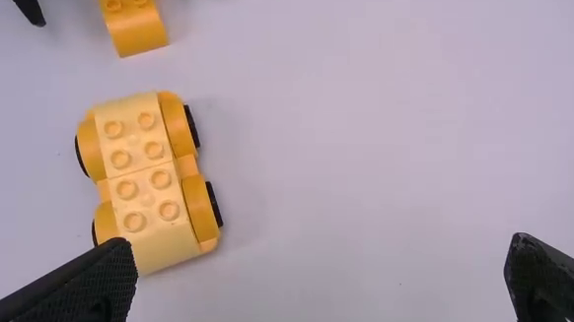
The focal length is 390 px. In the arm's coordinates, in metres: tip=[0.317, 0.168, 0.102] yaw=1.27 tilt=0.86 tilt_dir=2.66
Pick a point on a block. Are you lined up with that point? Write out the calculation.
Block: pixel (134, 24)
Going straight down, the gripper lands at: (272, 269)
Error right in the image ≈ -0.091 m
Error up in the image ≈ 0.139 m
Image right, in the arm's axes = (cos(yaw), sin(yaw)) = (cos(1.27), sin(1.27)) = (0.296, 0.955)
Image up, in the arm's axes = (-sin(yaw), cos(yaw)) = (-0.955, 0.296)
Move = error right * image right + error up * image up = -0.091 * (0.296, 0.955) + 0.139 * (-0.955, 0.296) = (-0.160, -0.046) m
Goal = tip + move = (0.317, 0.168) + (-0.160, -0.046) = (0.157, 0.122) m
Distance to move = sqrt((-0.160)^2 + (-0.046)^2) = 0.166 m
Lined up (within 0.02 m)? 0.166 >= 0.02, so no
